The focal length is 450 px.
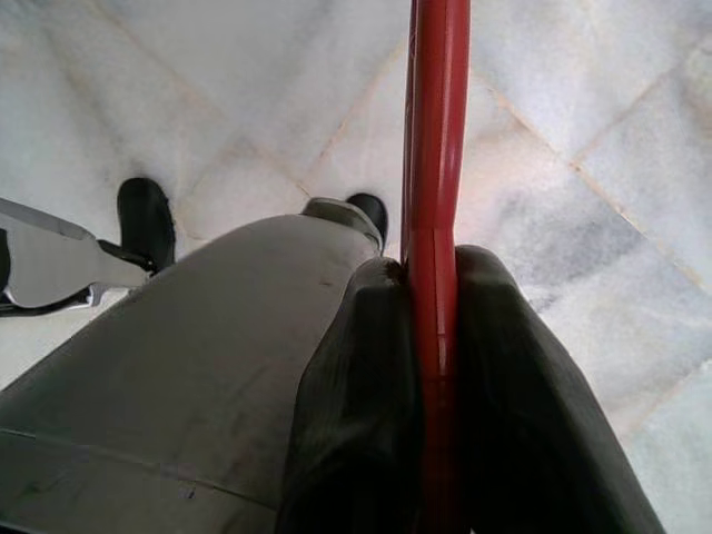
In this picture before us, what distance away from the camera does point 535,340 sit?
0.062 meters

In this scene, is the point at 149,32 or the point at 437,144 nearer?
the point at 437,144

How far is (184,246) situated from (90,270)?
0.515 ft

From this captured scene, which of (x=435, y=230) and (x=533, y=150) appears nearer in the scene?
(x=435, y=230)

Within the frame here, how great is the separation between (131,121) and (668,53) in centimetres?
69.0

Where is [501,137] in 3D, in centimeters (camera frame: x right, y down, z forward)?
(18.4, -16.1, 57.5)

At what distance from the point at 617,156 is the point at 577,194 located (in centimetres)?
6.8

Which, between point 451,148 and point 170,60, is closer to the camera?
point 451,148

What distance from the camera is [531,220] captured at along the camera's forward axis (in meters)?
0.594

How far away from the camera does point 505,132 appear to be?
57.4cm

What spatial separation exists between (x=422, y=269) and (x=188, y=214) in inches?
23.39

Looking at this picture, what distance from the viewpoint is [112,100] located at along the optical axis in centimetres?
58.9

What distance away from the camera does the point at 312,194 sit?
1.953 feet

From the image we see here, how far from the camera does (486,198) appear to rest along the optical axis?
23.21 inches

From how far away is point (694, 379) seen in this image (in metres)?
0.628

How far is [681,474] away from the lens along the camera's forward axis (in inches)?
25.86

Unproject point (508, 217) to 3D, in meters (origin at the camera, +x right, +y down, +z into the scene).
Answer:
(0.200, -0.060, 0.594)
